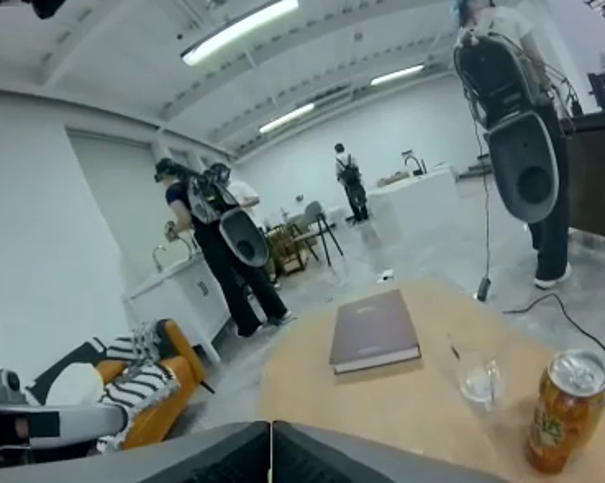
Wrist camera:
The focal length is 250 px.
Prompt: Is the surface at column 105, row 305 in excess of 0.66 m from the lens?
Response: yes

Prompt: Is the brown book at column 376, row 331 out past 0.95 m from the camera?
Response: no

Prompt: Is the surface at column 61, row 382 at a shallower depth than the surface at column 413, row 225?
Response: yes

